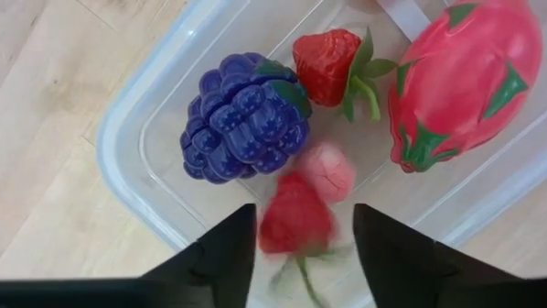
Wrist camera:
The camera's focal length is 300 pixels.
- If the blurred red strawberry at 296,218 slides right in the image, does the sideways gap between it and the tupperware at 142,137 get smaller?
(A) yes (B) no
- (B) no
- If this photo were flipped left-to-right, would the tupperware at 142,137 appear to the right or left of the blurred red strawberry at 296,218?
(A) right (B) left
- (A) right
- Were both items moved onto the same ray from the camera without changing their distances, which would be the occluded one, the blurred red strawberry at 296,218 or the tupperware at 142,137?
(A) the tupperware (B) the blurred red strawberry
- (A) the tupperware
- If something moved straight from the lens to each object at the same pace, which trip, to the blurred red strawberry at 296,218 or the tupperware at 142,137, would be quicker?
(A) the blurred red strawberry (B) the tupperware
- (A) the blurred red strawberry
